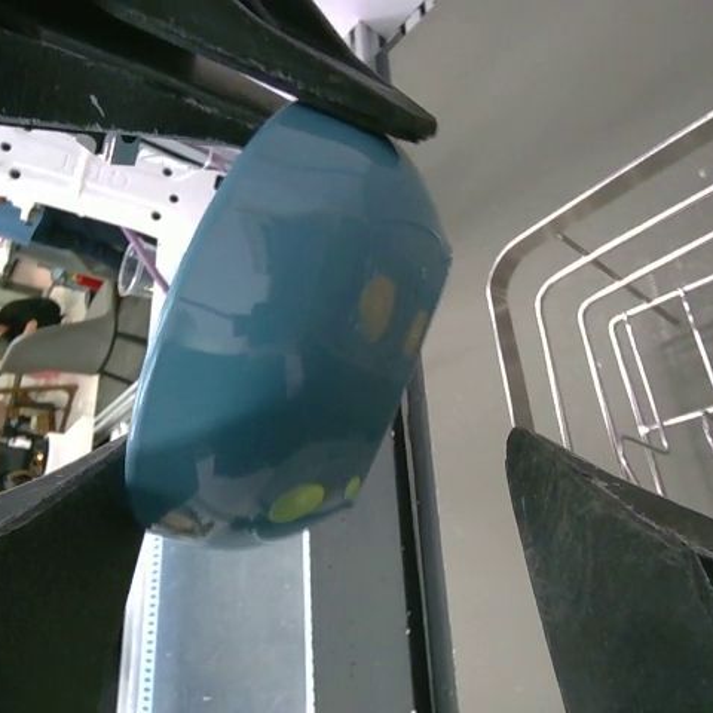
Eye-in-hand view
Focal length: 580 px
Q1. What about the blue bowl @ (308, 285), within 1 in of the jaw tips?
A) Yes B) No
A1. B

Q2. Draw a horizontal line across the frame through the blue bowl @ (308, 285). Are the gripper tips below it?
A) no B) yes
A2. B

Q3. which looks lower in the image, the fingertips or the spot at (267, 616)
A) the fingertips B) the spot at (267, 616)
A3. B

